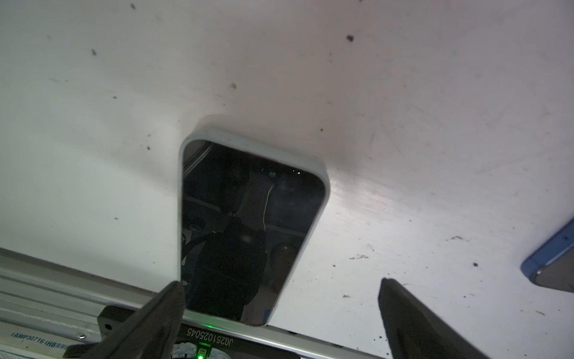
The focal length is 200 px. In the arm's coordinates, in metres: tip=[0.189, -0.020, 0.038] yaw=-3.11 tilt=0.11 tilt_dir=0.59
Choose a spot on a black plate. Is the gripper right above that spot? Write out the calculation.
Black plate: at (217, 340)
Where the gripper would land: (285, 245)
Offset right in the image ≈ -0.066 m
Offset up in the image ≈ -0.140 m
Image right, in the arm's axes = (cos(yaw), sin(yaw)) = (cos(-3.11), sin(-3.11)) = (-1.000, -0.032)
Image up, in the arm's axes = (-sin(yaw), cos(yaw)) = (0.032, -1.000)
Move = offset right × image right + offset up × image up = -0.066 × (-1.000, -0.032) + (-0.140) × (0.032, -1.000) = (0.062, 0.142) m
New position = tip + move = (0.189, -0.020) + (0.062, 0.142) = (0.251, 0.122) m
Length of the move = √(0.062² + 0.142²) = 0.155 m
Lined up (within 0.02 m)? 0.155 ≥ 0.02, so no
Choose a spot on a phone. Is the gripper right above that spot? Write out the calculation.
Phone: at (248, 232)
Where the gripper would land: (285, 245)
Offset right in the image ≈ -0.021 m
Offset up in the image ≈ 0.008 m
Image right, in the arm's axes = (cos(yaw), sin(yaw)) = (cos(-3.11), sin(-3.11)) = (-1.000, -0.032)
Image up, in the arm's axes = (-sin(yaw), cos(yaw)) = (0.032, -1.000)
Move = offset right × image right + offset up × image up = -0.021 × (-1.000, -0.032) + 0.008 × (0.032, -1.000) = (0.021, -0.007) m
New position = tip + move = (0.189, -0.020) + (0.021, -0.007) = (0.210, -0.027) m
Length of the move = √(0.021² + (-0.007)²) = 0.022 m
Lined up (within 0.02 m)? 0.022 ≥ 0.02, so no
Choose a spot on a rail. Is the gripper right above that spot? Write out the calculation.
Rail: at (46, 280)
Where the gripper would land: (285, 245)
Offset right in the image ≈ -0.210 m
Offset up in the image ≈ -0.070 m
Image right, in the arm's axes = (cos(yaw), sin(yaw)) = (cos(-3.11), sin(-3.11)) = (-1.000, -0.032)
Image up, in the arm's axes = (-sin(yaw), cos(yaw)) = (0.032, -1.000)
Move = offset right × image right + offset up × image up = -0.210 × (-1.000, -0.032) + (-0.070) × (0.032, -1.000) = (0.208, 0.077) m
New position = tip + move = (0.189, -0.020) + (0.208, 0.077) = (0.397, 0.057) m
Length of the move = √(0.208² + 0.077²) = 0.222 m
Lined up (within 0.02 m)? 0.222 ≥ 0.02, so no
